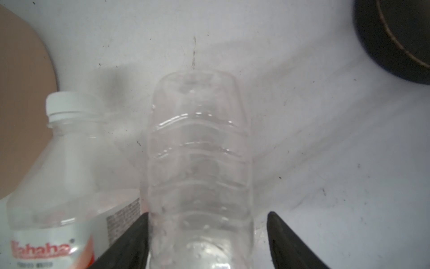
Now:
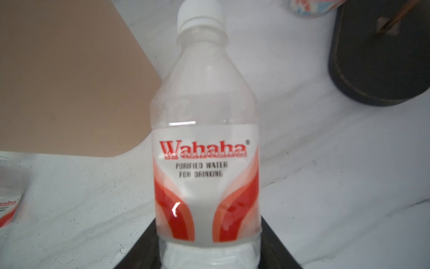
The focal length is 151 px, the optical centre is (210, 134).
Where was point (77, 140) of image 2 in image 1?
out of view
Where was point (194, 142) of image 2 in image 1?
moved
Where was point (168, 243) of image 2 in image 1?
moved
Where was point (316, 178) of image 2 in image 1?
[326, 215]
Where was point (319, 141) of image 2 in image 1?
[333, 153]
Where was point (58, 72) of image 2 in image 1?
out of view
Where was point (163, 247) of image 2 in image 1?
moved
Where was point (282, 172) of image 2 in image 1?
[272, 209]
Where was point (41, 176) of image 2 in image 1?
out of view
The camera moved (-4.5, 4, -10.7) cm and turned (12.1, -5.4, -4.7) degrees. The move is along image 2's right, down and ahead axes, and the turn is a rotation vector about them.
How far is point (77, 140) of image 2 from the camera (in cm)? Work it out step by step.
Match in image 1: out of view, so can't triangulate
Estimated depth ≈ 17.0 cm
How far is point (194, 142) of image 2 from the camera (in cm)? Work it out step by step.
Match in image 1: it moved, so can't triangulate
Estimated depth ≈ 6.3 cm
